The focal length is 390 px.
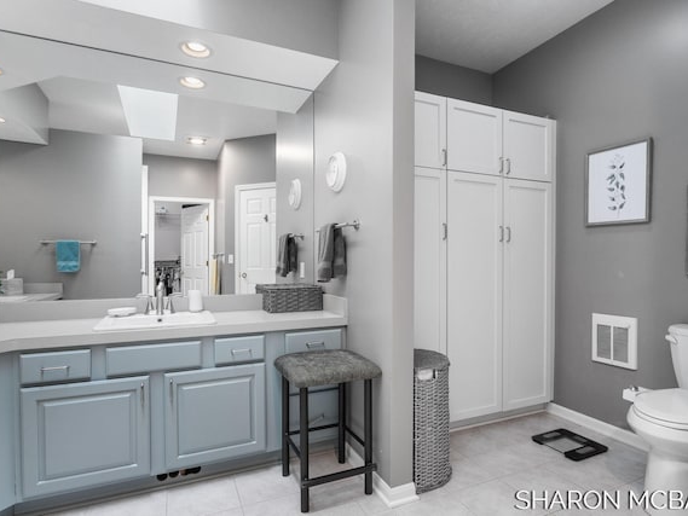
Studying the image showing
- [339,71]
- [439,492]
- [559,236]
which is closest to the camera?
[439,492]

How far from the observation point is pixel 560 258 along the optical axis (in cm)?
285

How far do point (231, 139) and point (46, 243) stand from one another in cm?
120

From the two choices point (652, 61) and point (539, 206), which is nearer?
point (652, 61)

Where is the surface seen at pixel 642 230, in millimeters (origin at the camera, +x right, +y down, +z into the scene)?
(1816, -169, 2342)

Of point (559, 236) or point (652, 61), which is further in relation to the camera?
point (559, 236)

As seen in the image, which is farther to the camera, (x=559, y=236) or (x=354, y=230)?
(x=559, y=236)

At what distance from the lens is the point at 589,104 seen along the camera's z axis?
2650 millimetres

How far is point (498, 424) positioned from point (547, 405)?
49 cm

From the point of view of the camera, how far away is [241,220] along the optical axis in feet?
8.53

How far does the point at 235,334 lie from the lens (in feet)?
6.78

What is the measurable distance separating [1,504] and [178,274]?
1.27 meters

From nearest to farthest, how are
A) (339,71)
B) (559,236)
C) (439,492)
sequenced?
(439,492)
(339,71)
(559,236)

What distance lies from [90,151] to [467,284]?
2.41 m

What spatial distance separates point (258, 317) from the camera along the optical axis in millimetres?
2321

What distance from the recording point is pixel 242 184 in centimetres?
261

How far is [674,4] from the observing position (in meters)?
2.18

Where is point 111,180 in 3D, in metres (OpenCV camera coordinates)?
(-1.35, -0.45, 2.33)

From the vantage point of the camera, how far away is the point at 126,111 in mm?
2357

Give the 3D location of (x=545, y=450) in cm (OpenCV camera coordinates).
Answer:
(123, 117, 235)

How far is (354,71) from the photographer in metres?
2.21

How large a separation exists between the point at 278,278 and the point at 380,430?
122 centimetres

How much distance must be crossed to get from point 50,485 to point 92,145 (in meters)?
1.73
